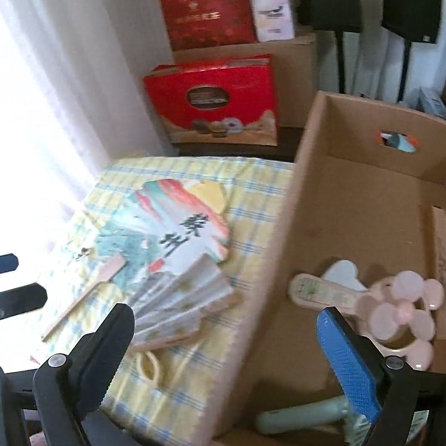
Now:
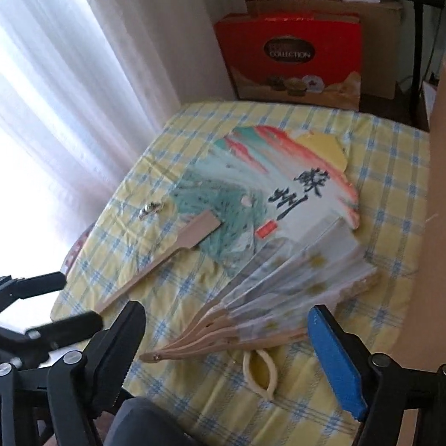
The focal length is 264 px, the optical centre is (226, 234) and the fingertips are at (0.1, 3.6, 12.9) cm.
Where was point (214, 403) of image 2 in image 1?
[123, 392]
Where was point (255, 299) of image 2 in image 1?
[143, 316]
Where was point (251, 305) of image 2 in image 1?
[141, 320]
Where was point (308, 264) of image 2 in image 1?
[178, 290]
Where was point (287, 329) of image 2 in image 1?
[164, 336]
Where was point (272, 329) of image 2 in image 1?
[154, 337]
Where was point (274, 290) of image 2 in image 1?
[156, 309]
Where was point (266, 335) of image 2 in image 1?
[150, 341]
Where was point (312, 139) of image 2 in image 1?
[201, 187]
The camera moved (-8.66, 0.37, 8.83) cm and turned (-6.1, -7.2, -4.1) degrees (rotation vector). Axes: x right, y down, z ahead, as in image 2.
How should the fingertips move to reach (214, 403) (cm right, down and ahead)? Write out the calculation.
In image 1: (123, 392)
Lens distortion: too large to triangulate
Estimated depth ≈ 18.6 cm
Right of the camera ≈ -1.1 cm
Down from the camera ≈ 14.0 cm
From the fingertips = (right, down, depth) - fingertips = (-1.1, 14.0, 18.6) - (0.1, 3.6, 12.9) = (-1.2, 10.4, 5.7) cm
Between the fingers? no
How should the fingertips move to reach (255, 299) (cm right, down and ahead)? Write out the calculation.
In image 1: (143, 316)
Lens distortion: too large to triangulate
Estimated depth ≈ 20.9 cm
Right of the camera ≈ 2.3 cm
Down from the camera ≈ 5.3 cm
From the fingertips = (right, down, depth) - fingertips = (2.3, 5.3, 20.9) - (0.1, 3.6, 12.9) = (2.2, 1.7, 8.0) cm
Between the fingers? no
